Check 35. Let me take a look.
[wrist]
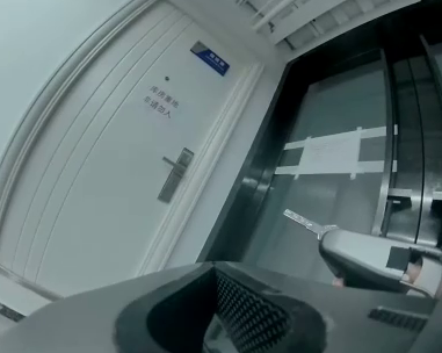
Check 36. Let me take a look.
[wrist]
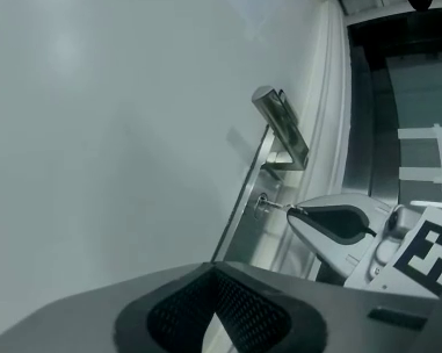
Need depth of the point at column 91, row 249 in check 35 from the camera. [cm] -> around 76.9 centimeters
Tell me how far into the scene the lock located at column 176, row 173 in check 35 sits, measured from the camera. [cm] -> around 99.3 centimeters
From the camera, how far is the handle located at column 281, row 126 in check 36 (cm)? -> around 18.5 centimeters
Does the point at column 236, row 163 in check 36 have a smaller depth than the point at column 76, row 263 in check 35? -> yep
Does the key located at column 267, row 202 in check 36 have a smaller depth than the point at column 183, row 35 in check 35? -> yep
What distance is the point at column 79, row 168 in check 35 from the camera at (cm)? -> around 75.2 centimeters
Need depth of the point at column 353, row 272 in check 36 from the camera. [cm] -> around 12.6 centimeters
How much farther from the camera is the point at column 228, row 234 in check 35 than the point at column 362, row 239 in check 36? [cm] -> 88.4 centimeters
